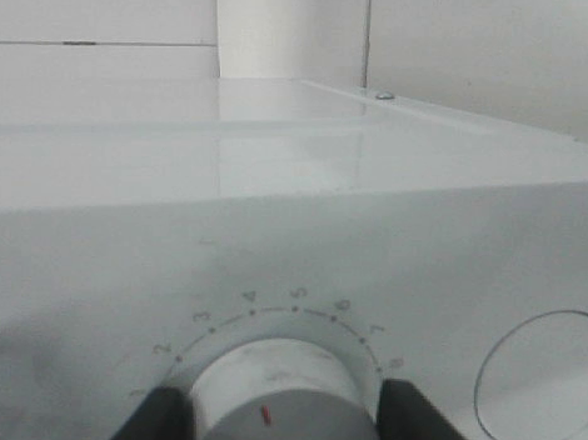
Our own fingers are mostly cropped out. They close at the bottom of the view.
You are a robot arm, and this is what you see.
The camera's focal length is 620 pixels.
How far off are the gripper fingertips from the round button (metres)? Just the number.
0.063
